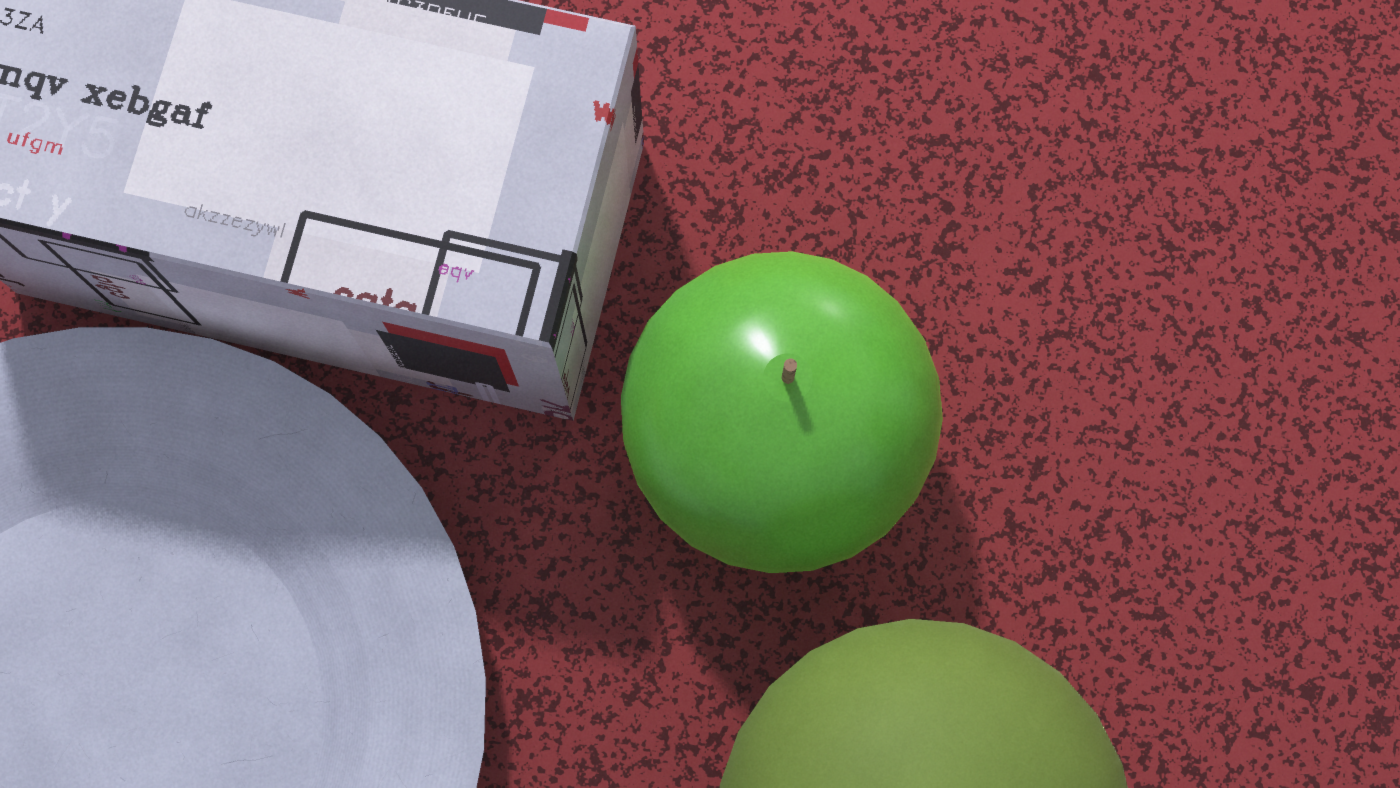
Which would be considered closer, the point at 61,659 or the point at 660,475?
the point at 660,475

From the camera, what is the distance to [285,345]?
0.42m

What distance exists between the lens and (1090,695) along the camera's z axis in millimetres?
412

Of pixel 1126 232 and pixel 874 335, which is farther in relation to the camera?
pixel 1126 232

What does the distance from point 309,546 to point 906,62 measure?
0.18 m

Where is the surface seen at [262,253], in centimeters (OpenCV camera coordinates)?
(-8.5, -2.7, 36.4)

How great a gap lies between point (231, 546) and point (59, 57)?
4.38 inches

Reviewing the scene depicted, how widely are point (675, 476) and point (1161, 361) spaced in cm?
12.6

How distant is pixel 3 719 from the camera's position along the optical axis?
1.331 feet

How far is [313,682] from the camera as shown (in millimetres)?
408

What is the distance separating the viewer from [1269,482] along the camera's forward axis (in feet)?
1.39

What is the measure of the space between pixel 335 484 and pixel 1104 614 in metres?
0.17

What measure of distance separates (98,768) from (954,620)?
0.19 meters

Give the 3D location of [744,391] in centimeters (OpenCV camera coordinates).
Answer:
(0.9, 0.0, 36.4)

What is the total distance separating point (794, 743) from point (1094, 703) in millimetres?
95

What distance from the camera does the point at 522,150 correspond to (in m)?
0.37

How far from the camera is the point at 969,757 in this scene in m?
0.34

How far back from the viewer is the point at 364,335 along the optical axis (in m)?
0.39

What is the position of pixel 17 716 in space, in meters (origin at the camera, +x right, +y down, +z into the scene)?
(-0.147, 0.070, 0.406)

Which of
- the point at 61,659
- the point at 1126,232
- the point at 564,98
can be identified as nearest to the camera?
the point at 564,98

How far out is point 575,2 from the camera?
448 millimetres

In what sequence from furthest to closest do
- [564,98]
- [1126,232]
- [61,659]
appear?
[1126,232] → [61,659] → [564,98]
